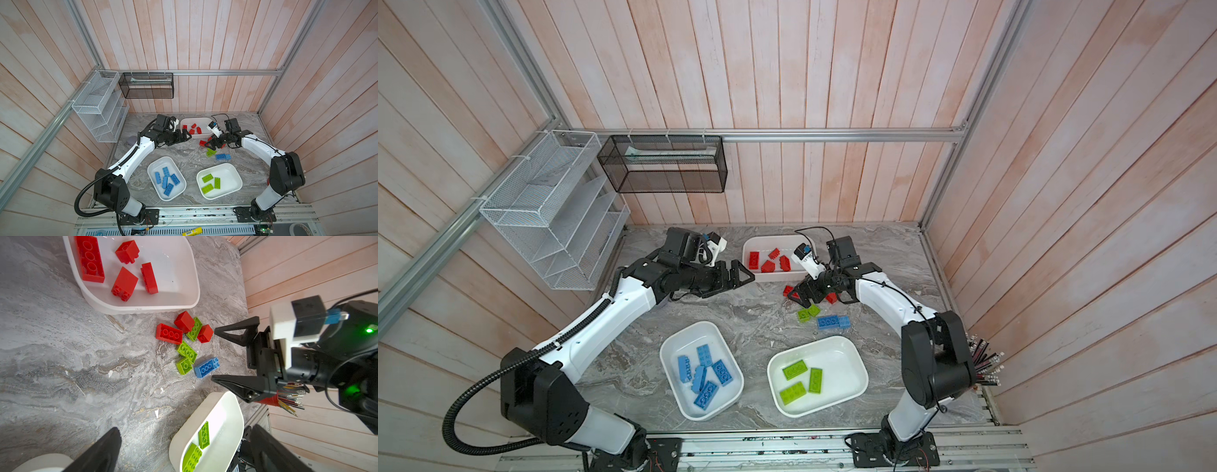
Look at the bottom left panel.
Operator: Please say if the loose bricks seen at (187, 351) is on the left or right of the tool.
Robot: right
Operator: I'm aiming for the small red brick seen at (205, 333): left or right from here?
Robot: right
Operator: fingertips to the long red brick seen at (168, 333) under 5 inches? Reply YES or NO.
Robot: NO
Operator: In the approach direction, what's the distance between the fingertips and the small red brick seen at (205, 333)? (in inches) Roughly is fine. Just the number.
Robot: 12
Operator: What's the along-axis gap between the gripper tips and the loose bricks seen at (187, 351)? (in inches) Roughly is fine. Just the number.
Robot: 11
